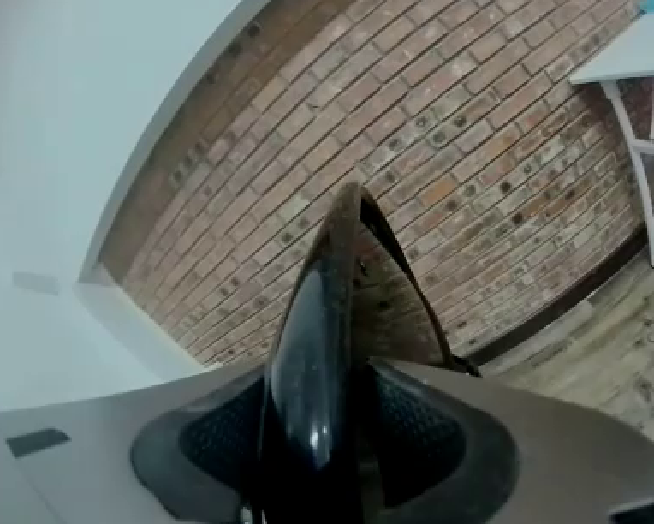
<question>Report the depth value at the surface at [238, 52]. (Unit: millimetres)</question>
<answer>558</answer>
<question>Report the depth value at the surface at [473, 144]. (Unit: millimetres)</question>
<answer>594</answer>
<question>Report the depth value at the surface at [550, 326]. (Unit: millimetres)</question>
<answer>792</answer>
<question>Report the depth value at the surface at [452, 394]. (Unit: millimetres)</question>
<answer>74</answer>
<question>Report the depth value at the surface at [562, 278]. (Unit: millimetres)</question>
<answer>727</answer>
<question>Report the depth value at the surface at [343, 36]. (Unit: millimetres)</question>
<answer>514</answer>
<question>Could you estimate how far the surface at [384, 134] is from the camera, in millimetres?</question>
<answer>621</answer>
